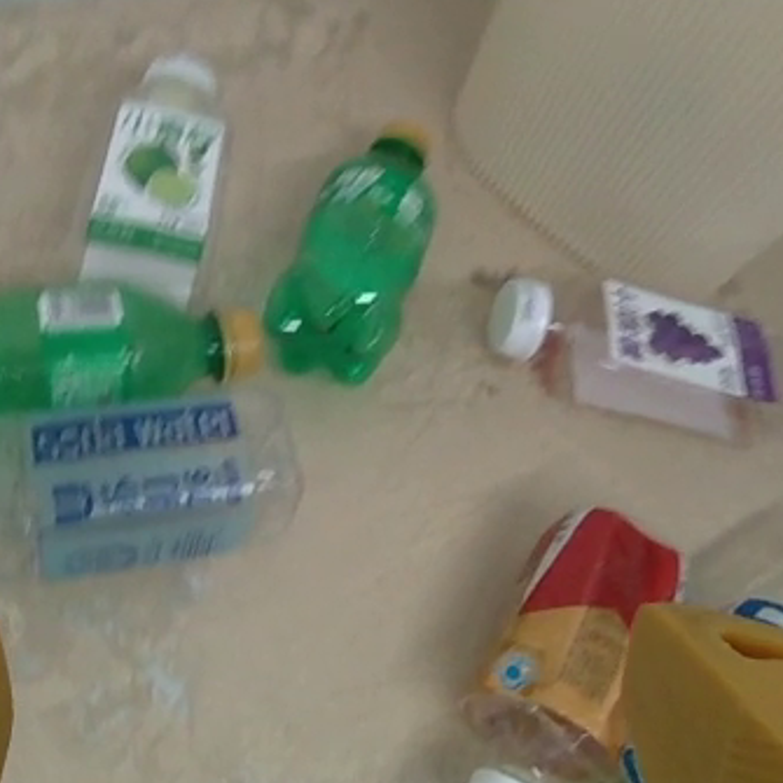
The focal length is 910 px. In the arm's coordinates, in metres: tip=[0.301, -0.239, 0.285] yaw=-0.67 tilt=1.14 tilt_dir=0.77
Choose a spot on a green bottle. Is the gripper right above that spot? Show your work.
Green bottle: pixel (43, 361)
Spot straight below the gripper: below the picture
Offset right in the picture ≈ -0.047 m
Offset up in the picture ≈ 0.168 m
Picture right, in the arm's axes = (cos(yaw), sin(yaw)) = (cos(-0.67), sin(-0.67)) = (0.784, -0.621)
Picture up, in the arm's axes = (-sin(yaw), cos(yaw)) = (0.621, 0.784)
Move = offset right × picture right + offset up × picture up = -0.047 × (0.784, -0.621) + 0.168 × (0.621, 0.784) = (0.067, 0.161) m
Goal = tip + move = (0.301, -0.239) + (0.067, 0.161) = (0.368, -0.078) m
Length of the move = √(0.067² + 0.161²) = 0.174 m
Lined up (within 0.02 m)? 0.174 ≥ 0.02, so no
